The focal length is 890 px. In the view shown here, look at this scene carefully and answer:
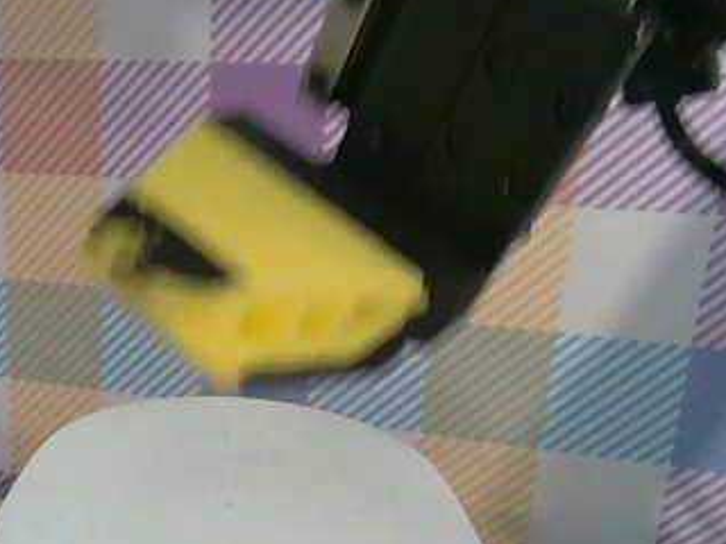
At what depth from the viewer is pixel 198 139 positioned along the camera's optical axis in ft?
0.57

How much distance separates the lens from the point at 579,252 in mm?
645

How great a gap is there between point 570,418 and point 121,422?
0.61 metres

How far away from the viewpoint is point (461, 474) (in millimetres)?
680

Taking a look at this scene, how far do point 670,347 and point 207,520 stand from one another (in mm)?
622

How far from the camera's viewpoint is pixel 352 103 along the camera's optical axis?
0.20 metres

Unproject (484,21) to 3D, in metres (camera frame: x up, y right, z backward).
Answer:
(0.045, 0.021, -0.173)

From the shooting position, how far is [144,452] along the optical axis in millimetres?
74

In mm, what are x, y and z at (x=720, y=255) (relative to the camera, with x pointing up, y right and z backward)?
(9, 232, -632)

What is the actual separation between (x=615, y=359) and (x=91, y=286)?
1.316 feet

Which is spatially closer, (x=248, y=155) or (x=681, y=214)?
(x=248, y=155)

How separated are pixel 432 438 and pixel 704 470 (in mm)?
188

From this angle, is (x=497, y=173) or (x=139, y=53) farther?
(x=139, y=53)

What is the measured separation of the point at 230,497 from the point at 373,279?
94mm

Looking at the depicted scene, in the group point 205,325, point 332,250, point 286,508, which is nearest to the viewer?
point 286,508

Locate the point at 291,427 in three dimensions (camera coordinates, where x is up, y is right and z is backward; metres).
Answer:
(-0.015, -0.007, -0.083)

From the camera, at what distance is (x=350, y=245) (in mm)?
166

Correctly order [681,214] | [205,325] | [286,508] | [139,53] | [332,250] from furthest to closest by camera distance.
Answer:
[139,53] → [681,214] → [332,250] → [205,325] → [286,508]

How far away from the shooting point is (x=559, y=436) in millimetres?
665

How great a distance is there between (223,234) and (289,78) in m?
0.53

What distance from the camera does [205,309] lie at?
13.5 cm

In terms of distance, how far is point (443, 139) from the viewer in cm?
17.9
